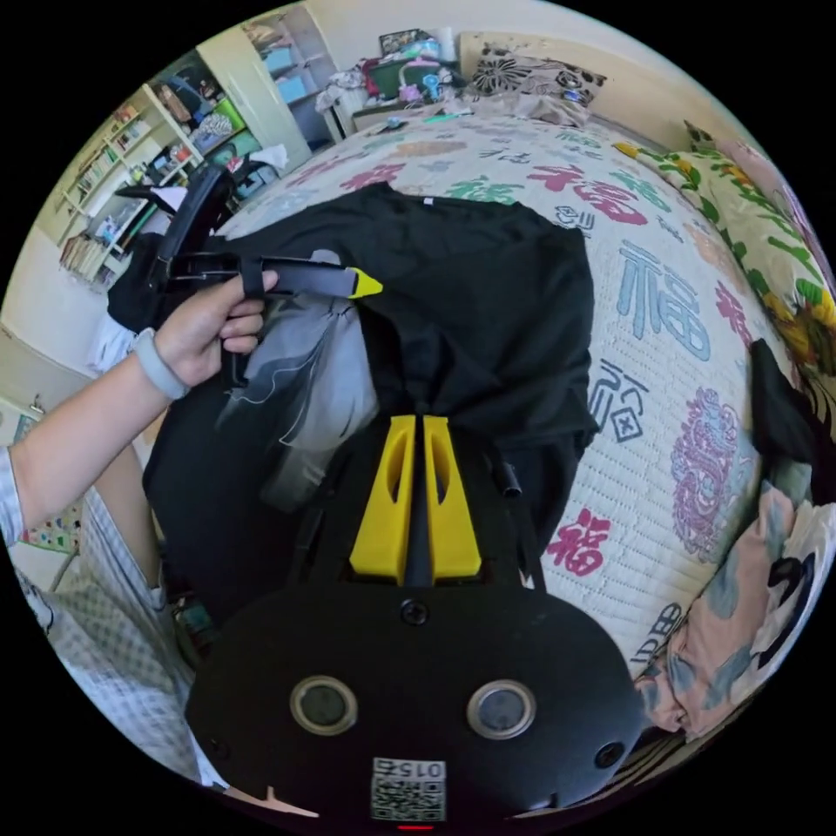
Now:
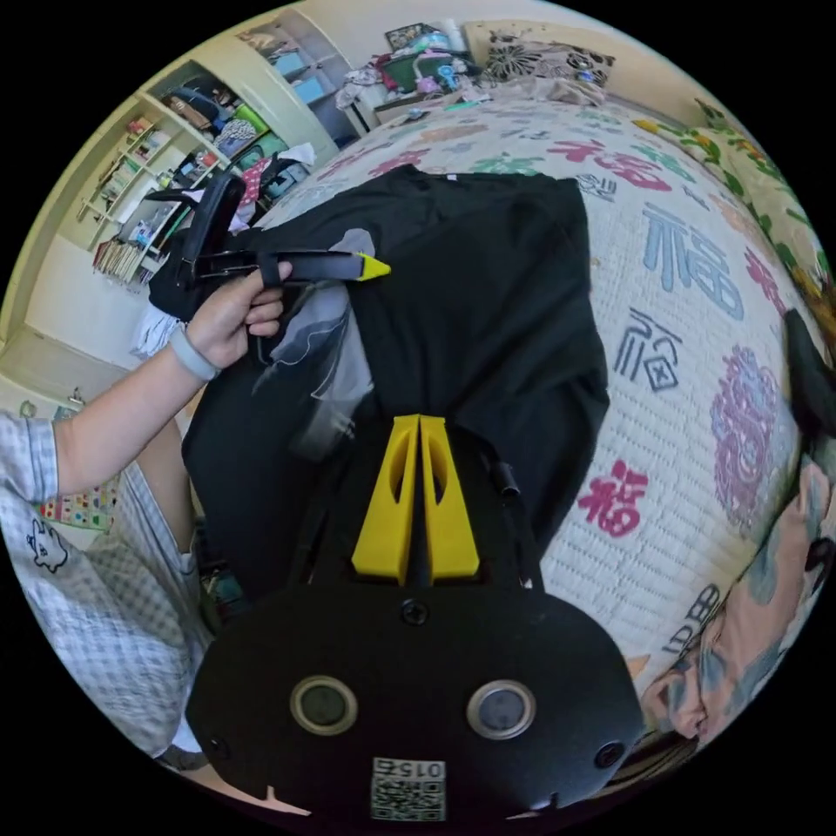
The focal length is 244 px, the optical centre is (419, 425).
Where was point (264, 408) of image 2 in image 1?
[228, 449]
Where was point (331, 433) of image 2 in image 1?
[304, 485]
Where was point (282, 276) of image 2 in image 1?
moved
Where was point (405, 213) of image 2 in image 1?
[378, 240]
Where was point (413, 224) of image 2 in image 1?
[386, 254]
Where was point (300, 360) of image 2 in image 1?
[265, 399]
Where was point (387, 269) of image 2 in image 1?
moved
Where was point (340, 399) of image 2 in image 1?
[312, 449]
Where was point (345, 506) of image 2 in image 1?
on the gripper
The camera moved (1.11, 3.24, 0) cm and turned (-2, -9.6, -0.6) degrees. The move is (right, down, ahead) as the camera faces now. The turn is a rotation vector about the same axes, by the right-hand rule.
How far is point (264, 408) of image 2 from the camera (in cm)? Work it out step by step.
Match in image 1: (228, 449)
Lens distortion: too large to triangulate
Depth by eye ≈ 23.1 cm
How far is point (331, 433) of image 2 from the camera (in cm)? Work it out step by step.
Match in image 1: (304, 485)
Lens distortion: too large to triangulate
Depth by eye ≈ 18.6 cm
